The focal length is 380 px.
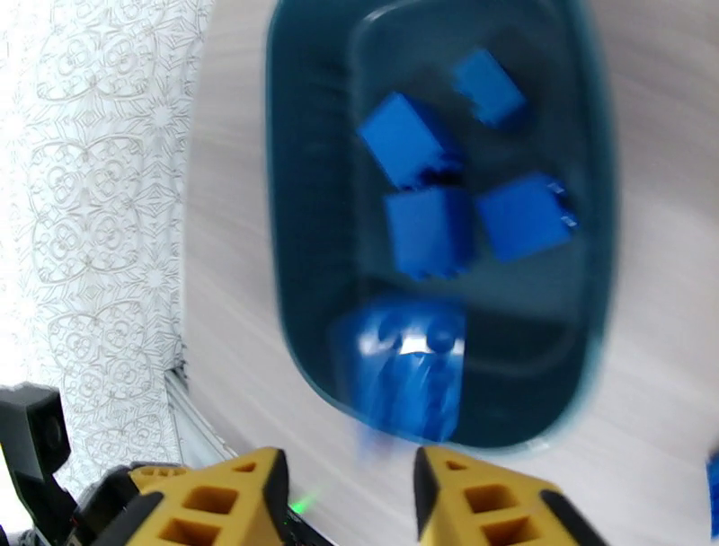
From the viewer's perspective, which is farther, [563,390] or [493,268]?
[493,268]

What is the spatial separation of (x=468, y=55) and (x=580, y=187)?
0.090 meters

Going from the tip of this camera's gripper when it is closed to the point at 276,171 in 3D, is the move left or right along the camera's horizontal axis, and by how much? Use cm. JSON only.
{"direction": "left", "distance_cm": 4.5}

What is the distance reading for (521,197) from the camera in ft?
0.514

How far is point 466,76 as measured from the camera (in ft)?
0.472

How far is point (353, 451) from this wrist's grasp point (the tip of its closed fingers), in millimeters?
222

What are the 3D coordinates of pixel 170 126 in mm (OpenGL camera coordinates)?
(-238, 193, -411)

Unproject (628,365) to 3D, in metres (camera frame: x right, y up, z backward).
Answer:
(0.138, -0.045, -0.149)

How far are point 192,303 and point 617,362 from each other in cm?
42.5

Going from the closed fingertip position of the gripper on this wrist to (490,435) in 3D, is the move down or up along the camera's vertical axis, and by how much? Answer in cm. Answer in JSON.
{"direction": "down", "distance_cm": 1.9}

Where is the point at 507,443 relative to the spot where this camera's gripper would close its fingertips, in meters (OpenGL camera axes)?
(0.060, -0.019, -0.045)

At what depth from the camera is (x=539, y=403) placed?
0.148 metres

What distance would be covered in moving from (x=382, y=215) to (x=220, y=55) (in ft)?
0.833

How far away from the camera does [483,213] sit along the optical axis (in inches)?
6.73

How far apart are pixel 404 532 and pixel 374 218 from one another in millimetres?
268

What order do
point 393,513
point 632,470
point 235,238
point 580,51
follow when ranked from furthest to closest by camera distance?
point 235,238
point 393,513
point 632,470
point 580,51

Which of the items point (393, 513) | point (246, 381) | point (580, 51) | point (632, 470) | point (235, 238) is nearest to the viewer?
point (580, 51)

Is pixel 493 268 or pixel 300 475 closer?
pixel 493 268

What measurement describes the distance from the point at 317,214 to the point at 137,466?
209 mm

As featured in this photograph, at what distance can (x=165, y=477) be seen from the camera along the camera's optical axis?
0.192 meters

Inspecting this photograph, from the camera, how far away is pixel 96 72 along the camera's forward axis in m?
0.300

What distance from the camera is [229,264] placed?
351mm

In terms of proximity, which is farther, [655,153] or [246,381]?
[246,381]

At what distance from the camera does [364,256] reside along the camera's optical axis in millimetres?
238

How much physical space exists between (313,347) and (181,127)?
0.372 m

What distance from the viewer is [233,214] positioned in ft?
1.090

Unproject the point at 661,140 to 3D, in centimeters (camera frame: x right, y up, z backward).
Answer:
(14.1, 6.3, -11.9)
